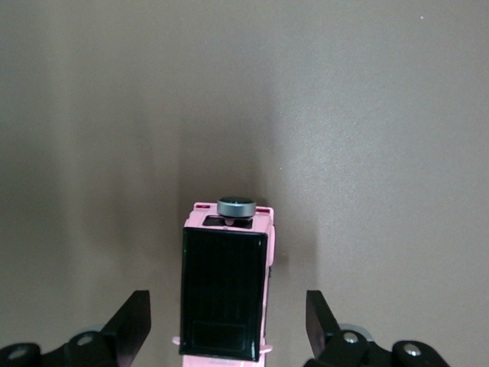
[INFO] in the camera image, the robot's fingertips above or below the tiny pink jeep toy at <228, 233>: below
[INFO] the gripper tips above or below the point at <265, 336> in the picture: above
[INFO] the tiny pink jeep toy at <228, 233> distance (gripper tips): 4.4 centimetres
